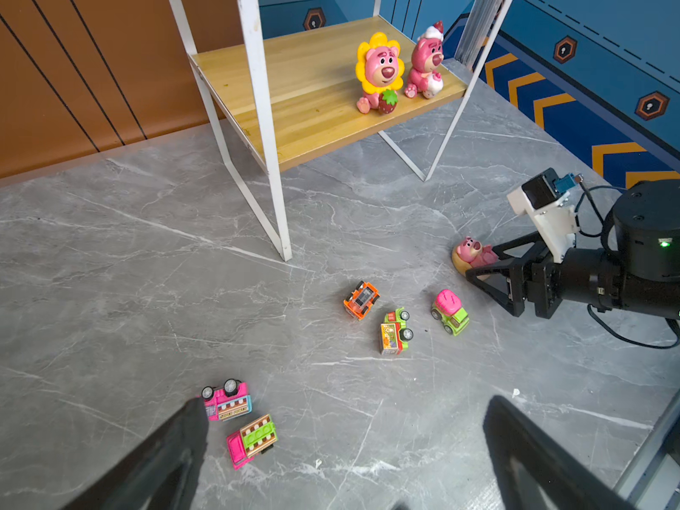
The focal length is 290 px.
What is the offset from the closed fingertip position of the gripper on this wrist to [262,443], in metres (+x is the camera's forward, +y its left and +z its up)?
(0.180, 0.075, -0.117)

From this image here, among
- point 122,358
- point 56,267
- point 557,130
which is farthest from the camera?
point 557,130

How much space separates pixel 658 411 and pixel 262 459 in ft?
1.602

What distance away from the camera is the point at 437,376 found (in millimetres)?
350

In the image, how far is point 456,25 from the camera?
0.704m

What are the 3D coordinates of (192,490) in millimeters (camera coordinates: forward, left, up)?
(87, 44, -65)

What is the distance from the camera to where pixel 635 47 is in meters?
0.500

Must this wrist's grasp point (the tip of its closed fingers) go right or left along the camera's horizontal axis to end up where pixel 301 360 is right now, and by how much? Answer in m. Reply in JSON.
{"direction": "left", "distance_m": 0.048}

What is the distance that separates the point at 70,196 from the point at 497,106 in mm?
820

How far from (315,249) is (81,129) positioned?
0.409m

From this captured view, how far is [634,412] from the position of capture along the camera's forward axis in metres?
0.352

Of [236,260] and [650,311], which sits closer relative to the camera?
[650,311]

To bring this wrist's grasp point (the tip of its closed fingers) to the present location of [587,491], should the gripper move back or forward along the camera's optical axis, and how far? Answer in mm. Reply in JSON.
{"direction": "back", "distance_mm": 37}

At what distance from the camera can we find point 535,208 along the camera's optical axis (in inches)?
12.26

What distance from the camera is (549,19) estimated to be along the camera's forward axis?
1.939ft

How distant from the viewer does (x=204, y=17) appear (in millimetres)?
431

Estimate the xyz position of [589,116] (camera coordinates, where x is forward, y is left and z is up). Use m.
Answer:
(0.595, -0.539, 0.280)

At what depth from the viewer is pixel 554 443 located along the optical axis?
7.0cm

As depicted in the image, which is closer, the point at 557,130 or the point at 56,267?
the point at 56,267

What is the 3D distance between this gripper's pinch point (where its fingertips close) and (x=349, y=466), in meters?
0.258

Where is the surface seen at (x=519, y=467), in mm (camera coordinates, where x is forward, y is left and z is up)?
(79, -50, -55)

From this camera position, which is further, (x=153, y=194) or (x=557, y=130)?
(x=557, y=130)

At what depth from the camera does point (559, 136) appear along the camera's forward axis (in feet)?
2.161

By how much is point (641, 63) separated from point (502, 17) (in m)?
0.441

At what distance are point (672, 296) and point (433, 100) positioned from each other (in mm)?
295

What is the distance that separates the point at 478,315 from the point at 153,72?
59.6cm

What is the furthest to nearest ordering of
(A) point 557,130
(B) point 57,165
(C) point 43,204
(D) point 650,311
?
(A) point 557,130
(B) point 57,165
(C) point 43,204
(D) point 650,311
